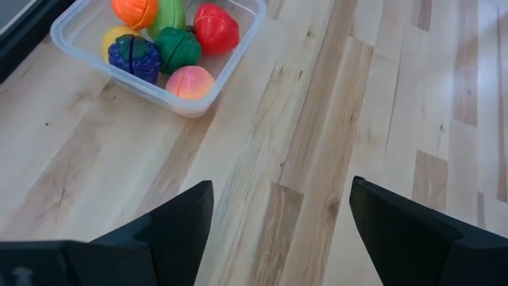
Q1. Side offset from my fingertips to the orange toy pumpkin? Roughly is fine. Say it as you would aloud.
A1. Left: fourteen centimetres

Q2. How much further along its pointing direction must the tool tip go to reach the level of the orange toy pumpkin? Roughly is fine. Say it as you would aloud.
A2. Twenty centimetres

